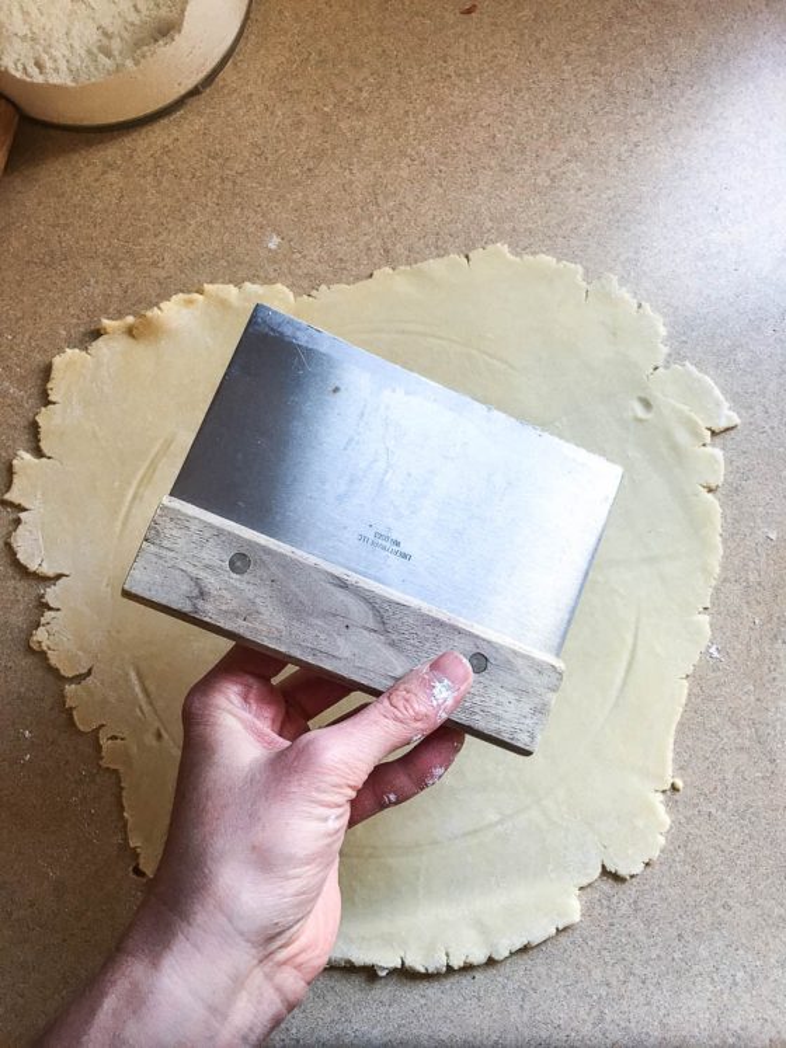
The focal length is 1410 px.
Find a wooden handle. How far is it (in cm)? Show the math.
Location: (330, 620)
Edge pixels: (145, 545), (549, 704)
Apparent size = sqrt((549 - 145)^2 + (704 - 545)^2) = 434 px
Real size: about 15.2 cm
Depth = focal length * real size / apparent size = 1410 * 15.2 / 434 = 49.4 cm
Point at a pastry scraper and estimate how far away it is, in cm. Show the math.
Location: (376, 525)
Edge pixels: (191, 453), (574, 605)
Apparent size = sqrt((574 - 191)^2 + (605 - 453)^2) = 412 px
Real size: about 15.0 cm
Depth = focal length * real size / apparent size = 1410 * 15.0 / 412 = 51.3 cm
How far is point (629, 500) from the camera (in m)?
0.610
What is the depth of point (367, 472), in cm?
51.7
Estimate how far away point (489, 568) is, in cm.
51.6
